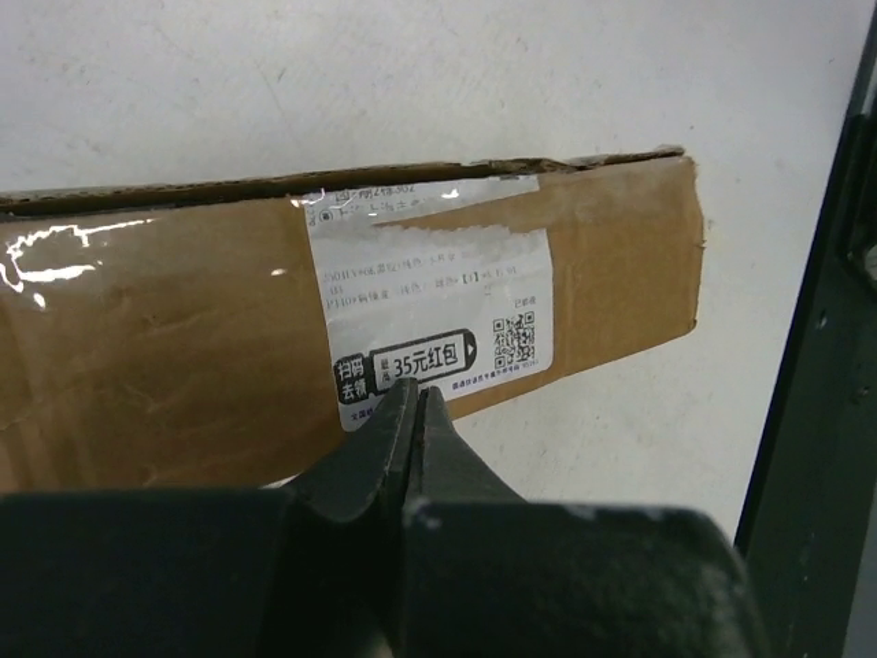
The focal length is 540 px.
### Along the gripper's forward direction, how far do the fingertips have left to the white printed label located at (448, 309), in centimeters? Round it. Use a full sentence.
Along where the gripper points, the separation between its tips and the white printed label located at (448, 309) is 2 centimeters.

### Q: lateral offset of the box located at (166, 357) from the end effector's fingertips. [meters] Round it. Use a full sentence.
Measured sideways from the fingers, the position of the box located at (166, 357) is 0.06 meters to the left.

